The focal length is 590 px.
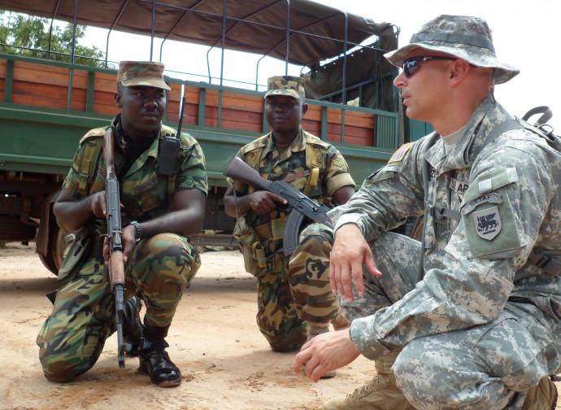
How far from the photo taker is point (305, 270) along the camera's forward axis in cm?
291

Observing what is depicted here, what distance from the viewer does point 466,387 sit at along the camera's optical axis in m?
1.49

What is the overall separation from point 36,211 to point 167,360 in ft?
10.9

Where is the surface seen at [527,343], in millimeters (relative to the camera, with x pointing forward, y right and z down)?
(1537, 641, 360)

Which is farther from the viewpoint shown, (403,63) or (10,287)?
(10,287)

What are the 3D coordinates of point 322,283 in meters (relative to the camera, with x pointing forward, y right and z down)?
(2.91, 0.21, 0.39)

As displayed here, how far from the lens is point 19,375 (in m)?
2.65

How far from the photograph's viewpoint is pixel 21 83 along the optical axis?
192 inches

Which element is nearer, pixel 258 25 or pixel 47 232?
pixel 47 232

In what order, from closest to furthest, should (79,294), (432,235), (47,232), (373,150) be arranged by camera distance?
1. (432,235)
2. (79,294)
3. (47,232)
4. (373,150)

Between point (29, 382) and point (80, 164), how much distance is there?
109 centimetres

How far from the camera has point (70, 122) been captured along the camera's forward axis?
499cm

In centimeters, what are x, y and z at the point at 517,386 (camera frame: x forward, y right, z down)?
(154, 62, 47)

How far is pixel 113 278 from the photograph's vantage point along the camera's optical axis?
252 cm

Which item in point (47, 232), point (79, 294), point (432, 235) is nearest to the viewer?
point (432, 235)

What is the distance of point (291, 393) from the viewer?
2510 millimetres

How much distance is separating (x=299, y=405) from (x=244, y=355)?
97cm

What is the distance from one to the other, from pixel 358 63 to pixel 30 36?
27.2ft

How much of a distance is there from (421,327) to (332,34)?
554 centimetres

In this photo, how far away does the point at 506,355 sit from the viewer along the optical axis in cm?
150

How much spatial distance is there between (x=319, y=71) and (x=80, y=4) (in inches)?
114

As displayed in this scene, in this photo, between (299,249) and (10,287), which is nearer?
(299,249)

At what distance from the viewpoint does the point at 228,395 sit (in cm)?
245
